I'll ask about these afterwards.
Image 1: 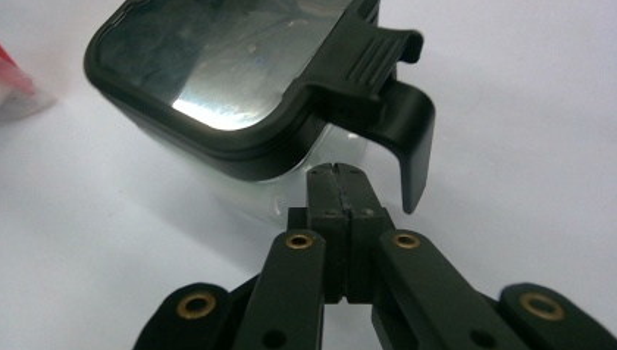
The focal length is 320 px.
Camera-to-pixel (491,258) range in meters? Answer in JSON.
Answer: {"value_m": 0.131}
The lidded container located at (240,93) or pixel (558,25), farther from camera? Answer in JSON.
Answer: {"value": "pixel (558,25)"}
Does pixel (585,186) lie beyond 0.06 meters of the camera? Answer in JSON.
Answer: {"value": true}
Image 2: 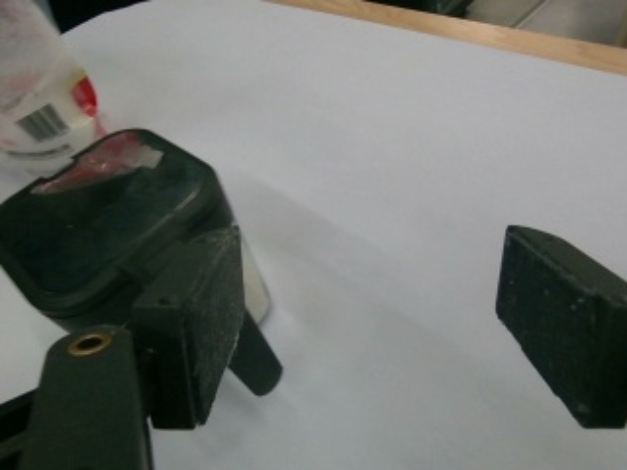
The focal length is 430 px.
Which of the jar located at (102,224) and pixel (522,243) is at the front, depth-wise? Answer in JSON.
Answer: {"value": "pixel (522,243)"}
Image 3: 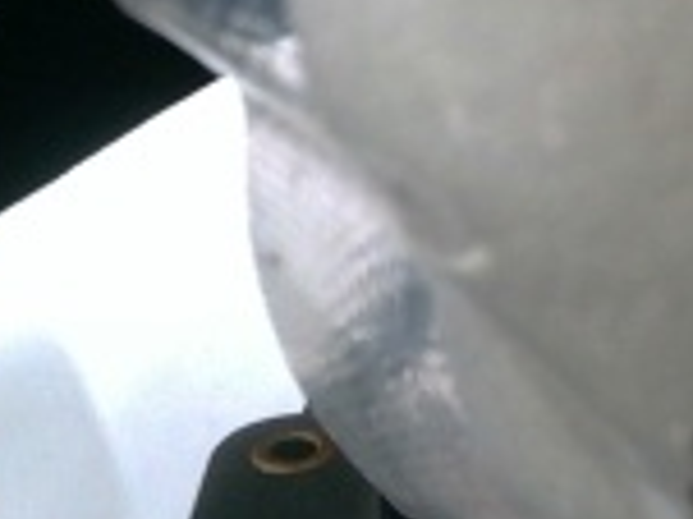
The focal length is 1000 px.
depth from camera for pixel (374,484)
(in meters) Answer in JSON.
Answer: {"value_m": 0.093}
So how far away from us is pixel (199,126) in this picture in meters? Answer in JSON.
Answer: {"value_m": 0.375}
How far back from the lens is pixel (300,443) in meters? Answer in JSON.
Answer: {"value_m": 0.101}
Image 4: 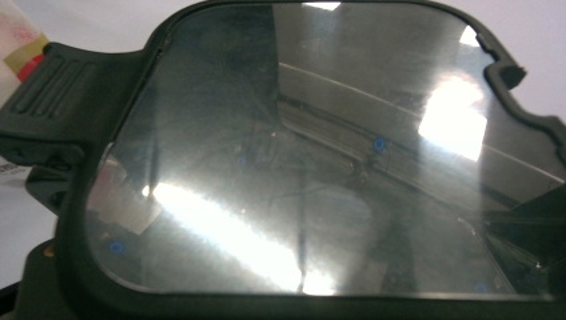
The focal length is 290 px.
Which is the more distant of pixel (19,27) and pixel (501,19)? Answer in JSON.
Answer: {"value": "pixel (501,19)"}
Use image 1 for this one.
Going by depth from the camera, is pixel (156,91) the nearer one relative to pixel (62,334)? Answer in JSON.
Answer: {"value": true}
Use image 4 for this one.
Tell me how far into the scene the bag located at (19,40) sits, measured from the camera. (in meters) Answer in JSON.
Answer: {"value_m": 0.104}
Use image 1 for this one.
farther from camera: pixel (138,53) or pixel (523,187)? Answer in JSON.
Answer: {"value": "pixel (523,187)"}
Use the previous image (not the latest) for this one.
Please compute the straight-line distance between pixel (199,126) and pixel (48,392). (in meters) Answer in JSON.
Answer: {"value_m": 0.112}
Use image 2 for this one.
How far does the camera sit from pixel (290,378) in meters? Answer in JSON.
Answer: {"value_m": 0.193}
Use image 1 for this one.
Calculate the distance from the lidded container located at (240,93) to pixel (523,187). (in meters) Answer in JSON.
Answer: {"value_m": 0.129}
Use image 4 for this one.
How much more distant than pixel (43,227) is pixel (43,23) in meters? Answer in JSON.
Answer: {"value_m": 0.099}
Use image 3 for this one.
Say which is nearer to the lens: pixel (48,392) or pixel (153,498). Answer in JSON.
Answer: {"value": "pixel (153,498)"}
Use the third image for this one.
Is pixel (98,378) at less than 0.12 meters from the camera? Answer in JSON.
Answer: {"value": false}
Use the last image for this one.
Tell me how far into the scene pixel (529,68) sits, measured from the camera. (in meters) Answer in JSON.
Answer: {"value_m": 0.187}
